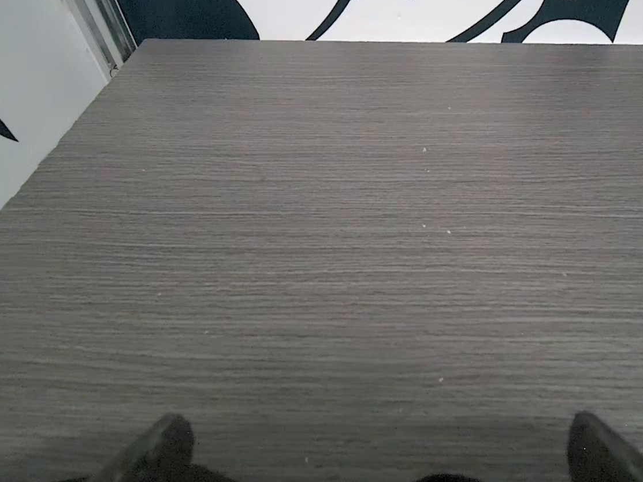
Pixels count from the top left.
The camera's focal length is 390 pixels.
[request] Pixel (118, 347) is how far from the camera? I need it in mm. A rough figure will do. Digits only.
[reply] 210
[request] Given pixel (375, 429) and pixel (203, 302), return the one farther from the camera.
[reply] pixel (203, 302)
[request] I need the actual distance from pixel (200, 183) to pixel (428, 398), not the on-screen one. I need it in mm. A rough figure will do. Digits only.
[reply] 197
[request] Figure out whether pixel (200, 183) or pixel (517, 463) is nearer the camera.
[reply] pixel (517, 463)
[request] Pixel (428, 398) vs pixel (446, 73): is the first one farther from the camera? Answer yes or no.
[reply] no
[request] Between pixel (375, 429) and pixel (446, 73), how far is it? I need it in mm. A rough figure will do. Digits only.
[reply] 288
